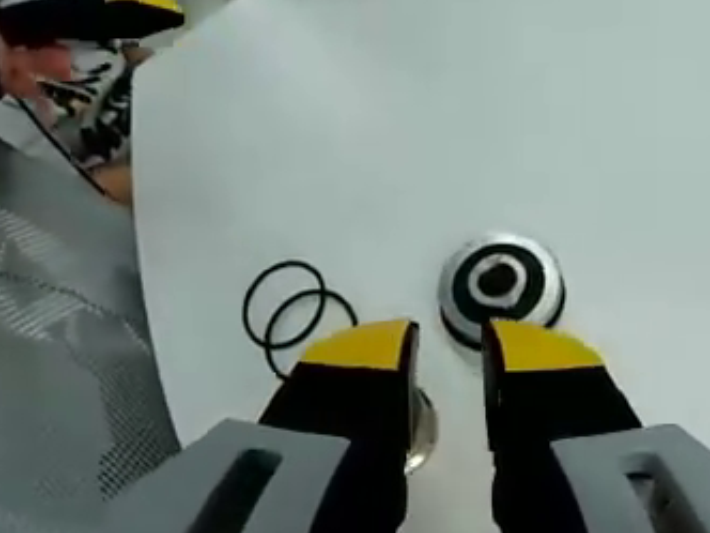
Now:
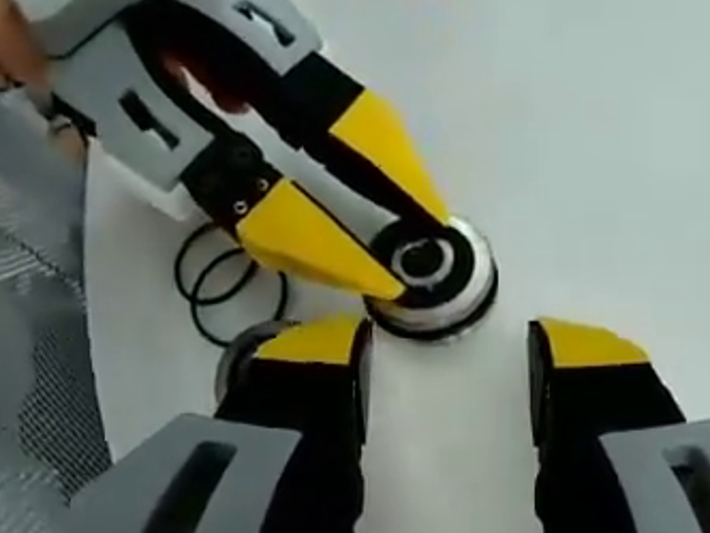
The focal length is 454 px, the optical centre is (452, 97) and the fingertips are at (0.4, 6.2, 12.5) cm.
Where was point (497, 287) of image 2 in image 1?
[564, 300]
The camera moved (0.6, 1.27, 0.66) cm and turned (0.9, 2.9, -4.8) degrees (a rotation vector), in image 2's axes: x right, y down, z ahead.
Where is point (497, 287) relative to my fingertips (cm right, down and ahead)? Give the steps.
In image 1: (564, 300)
Lens distortion: too large to triangulate
Depth by eye ≈ 13.2 cm
Right of the camera ≈ 1.4 cm
Down from the camera ≈ 5.9 cm
From the fingertips = (right, down, depth) - fingertips = (1.4, 5.9, 13.2) - (0.4, 6.2, 12.5) = (1.0, -0.3, 0.7) cm
Between the fingers? maybe
